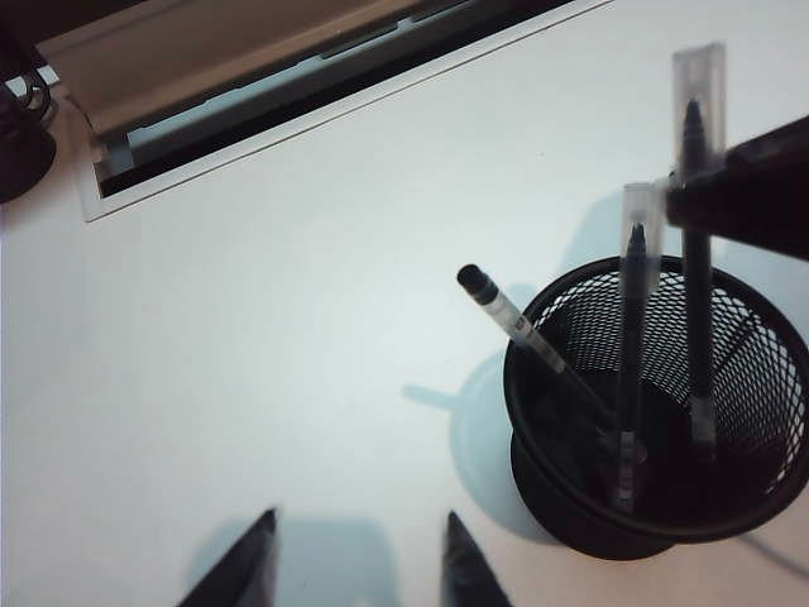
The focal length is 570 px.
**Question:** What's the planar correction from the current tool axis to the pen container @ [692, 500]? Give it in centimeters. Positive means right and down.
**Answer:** [12, 10]

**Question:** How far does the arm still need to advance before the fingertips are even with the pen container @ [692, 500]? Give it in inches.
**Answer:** 4

